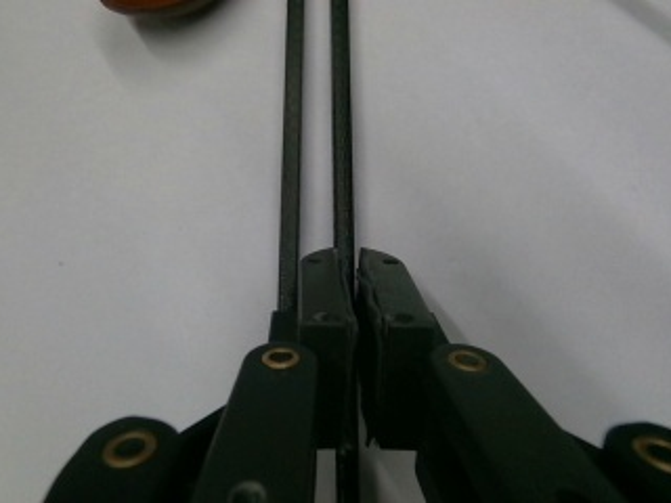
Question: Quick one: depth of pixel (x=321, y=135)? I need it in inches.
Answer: 5.1

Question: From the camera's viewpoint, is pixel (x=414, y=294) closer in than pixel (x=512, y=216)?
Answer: Yes

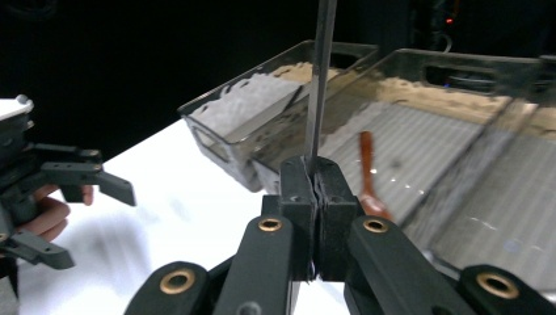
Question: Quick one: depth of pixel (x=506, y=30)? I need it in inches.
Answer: 55.7

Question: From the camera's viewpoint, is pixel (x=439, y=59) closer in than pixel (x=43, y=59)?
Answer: Yes

